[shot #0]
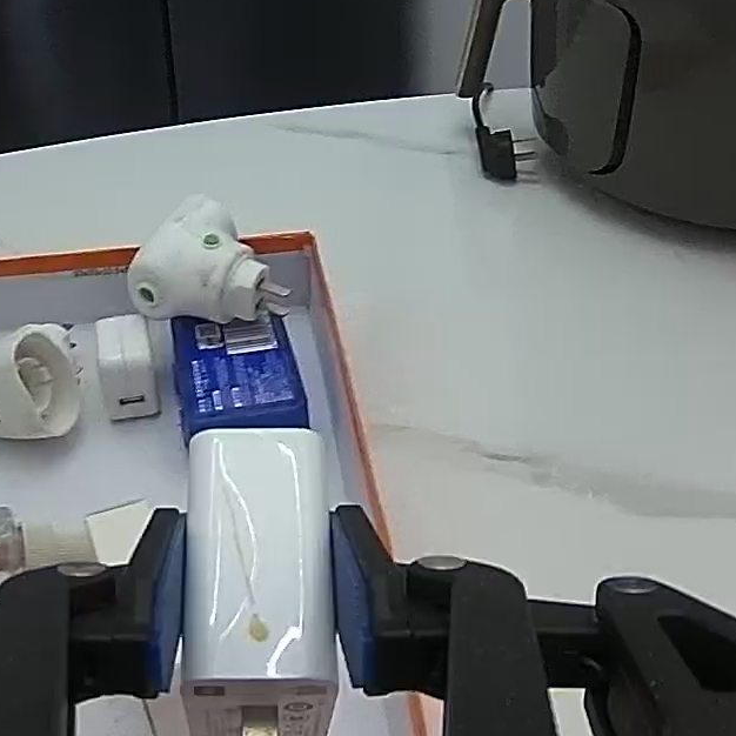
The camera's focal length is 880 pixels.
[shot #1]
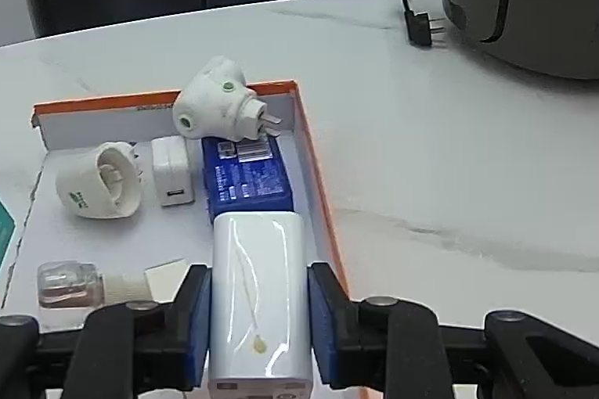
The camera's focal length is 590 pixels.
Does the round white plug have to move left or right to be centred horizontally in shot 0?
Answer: right
